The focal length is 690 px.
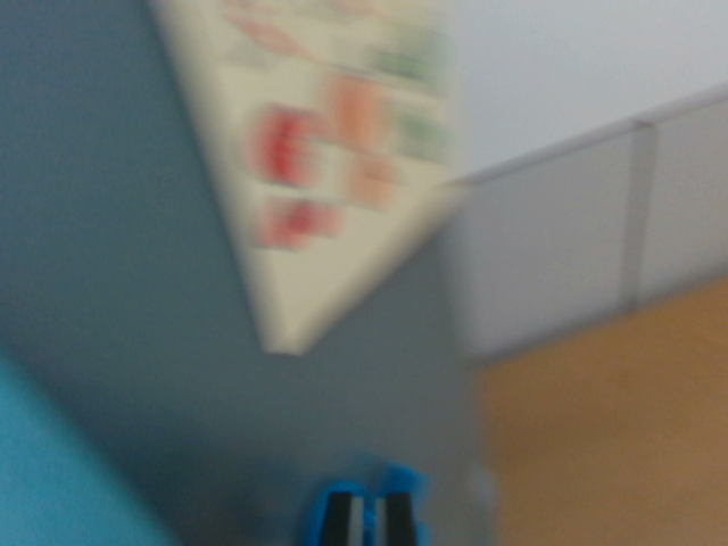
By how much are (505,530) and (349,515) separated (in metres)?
0.372

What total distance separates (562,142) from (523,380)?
0.201 meters

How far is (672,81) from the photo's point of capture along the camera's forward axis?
0.435 metres

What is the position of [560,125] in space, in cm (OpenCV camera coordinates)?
(11.7, -9.5, 42.7)

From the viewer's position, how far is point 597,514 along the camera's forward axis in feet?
1.535

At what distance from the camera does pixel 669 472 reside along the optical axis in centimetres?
47.8

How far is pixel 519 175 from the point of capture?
1.455 feet

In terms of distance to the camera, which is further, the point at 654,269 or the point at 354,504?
the point at 654,269

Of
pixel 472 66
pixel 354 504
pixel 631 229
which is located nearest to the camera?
pixel 354 504

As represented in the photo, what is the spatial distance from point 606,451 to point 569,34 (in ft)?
0.939

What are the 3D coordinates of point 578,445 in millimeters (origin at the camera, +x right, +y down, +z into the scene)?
(151, 119, 505)

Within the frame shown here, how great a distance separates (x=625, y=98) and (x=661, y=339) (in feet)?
0.704

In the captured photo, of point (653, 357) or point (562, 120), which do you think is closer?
point (562, 120)

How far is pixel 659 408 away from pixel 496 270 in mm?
158

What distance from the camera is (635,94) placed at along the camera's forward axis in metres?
0.432

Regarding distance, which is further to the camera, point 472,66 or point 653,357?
point 653,357

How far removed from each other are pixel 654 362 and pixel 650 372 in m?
0.011

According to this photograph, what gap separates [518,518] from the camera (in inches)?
18.78

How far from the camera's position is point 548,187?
18.15 inches

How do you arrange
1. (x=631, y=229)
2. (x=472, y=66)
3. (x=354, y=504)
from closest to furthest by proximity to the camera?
(x=354, y=504)
(x=472, y=66)
(x=631, y=229)

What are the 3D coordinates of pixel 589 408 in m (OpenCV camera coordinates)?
(0.165, 0.096, 0.523)

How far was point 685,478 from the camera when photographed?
0.473 meters

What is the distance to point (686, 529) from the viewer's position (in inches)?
17.67
